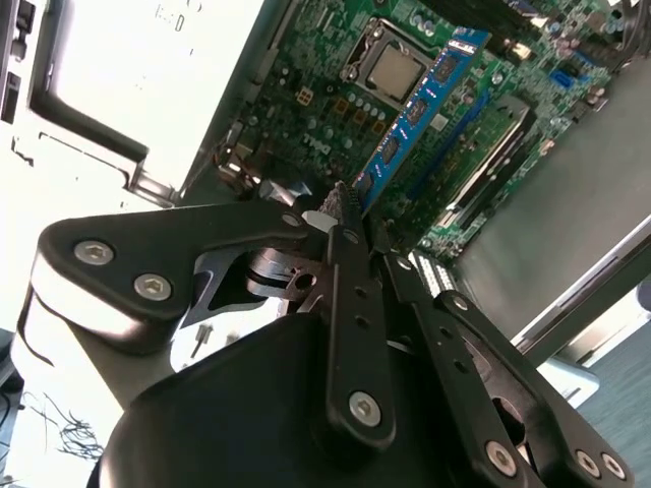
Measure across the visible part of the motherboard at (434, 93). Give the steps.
Physical size ≈ 25.2 cm
Opposite edges: (283, 21), (551, 150)
Size in the image = sqrt((551 - 283)^2 + (150 - 21)^2) = 297 px
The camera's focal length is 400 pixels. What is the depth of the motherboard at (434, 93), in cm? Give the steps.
Depth = focal length * physical size / size in the image = 400 * 25.2 / 297 = 33.9 cm
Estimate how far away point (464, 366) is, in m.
0.088
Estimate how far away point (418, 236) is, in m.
0.324
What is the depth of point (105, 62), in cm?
19.1
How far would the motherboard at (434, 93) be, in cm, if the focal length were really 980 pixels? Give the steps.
Depth = focal length * physical size / size in the image = 980 * 25.2 / 297 = 83.2 cm
